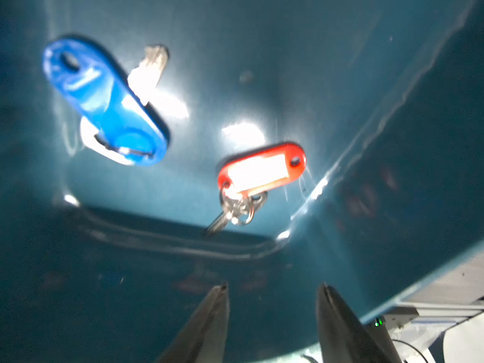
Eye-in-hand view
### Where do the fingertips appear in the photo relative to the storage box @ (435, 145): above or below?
below

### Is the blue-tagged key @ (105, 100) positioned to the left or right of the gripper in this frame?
left

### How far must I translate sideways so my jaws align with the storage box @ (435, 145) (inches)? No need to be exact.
right 3 in

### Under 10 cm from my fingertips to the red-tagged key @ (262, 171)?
yep

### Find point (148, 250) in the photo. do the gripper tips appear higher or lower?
lower

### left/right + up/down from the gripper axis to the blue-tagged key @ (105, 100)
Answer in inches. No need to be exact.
left 2 in, up 3 in

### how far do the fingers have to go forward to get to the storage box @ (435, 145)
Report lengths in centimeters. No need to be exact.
roughly 2 cm

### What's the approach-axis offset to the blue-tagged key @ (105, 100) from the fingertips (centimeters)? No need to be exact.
roughly 2 cm

